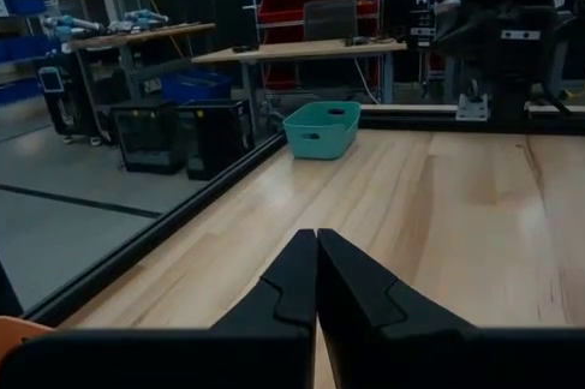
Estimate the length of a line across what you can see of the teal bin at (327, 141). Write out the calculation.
Actual span ≈ 12.1 cm
Opposite edges: (285, 130), (356, 130)
Apparent span = 356 - 285 = 71 px
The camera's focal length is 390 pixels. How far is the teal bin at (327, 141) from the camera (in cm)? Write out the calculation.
Distance = focal length · actual span / apparent span = 390 · 12.1 / 71 = 66.5 cm
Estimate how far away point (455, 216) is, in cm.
42.9
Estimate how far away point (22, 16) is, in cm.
489.4
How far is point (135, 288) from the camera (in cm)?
37.3
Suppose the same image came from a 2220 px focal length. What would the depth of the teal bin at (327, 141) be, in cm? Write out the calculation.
Distance = focal length · actual span / apparent span = 2220 · 12.1 / 71 = 378.3 cm
